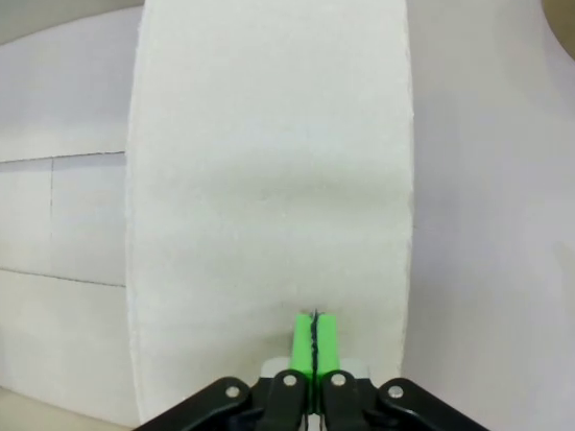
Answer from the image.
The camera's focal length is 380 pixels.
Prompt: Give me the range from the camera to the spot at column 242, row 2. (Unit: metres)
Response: It's roughly 0.140 m from the lens.

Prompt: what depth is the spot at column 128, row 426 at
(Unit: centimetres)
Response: About 25.4 cm from the camera.

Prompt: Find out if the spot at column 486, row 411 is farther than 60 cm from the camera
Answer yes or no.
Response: No.

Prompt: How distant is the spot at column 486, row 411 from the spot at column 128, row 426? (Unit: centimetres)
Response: Looks like 29.1 cm.

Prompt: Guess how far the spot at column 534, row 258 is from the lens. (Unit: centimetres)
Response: Its depth is about 23.2 cm.

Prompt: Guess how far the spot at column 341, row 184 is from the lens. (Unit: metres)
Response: That's 0.140 m.

